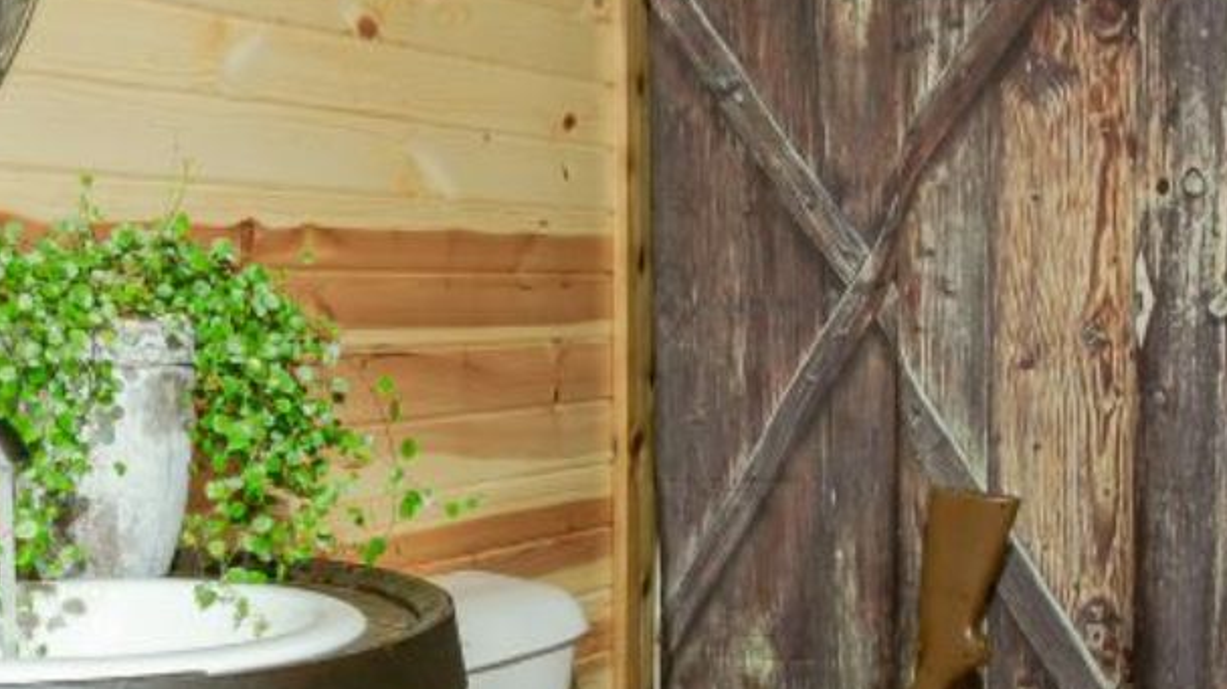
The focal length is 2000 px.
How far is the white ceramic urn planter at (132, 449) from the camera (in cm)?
144.7
